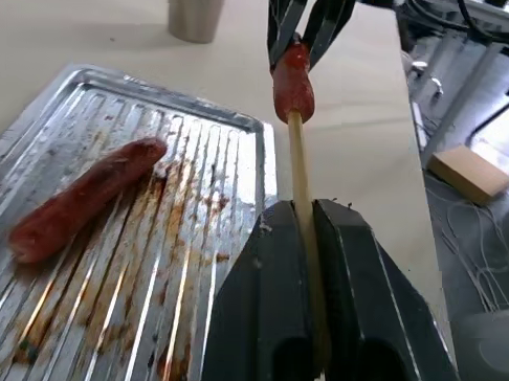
Should someone behind the camera, looking the same way, grab the tray seen at (80, 344) with their right or left hand if they want to reach across their body?
right
Of the two sideways gaps around the tray seen at (80, 344), is the gap to the left border the larger one?
no
Swinging the camera to the left, is the red sausage lost from view later or earlier than the middle of the current shot?
later
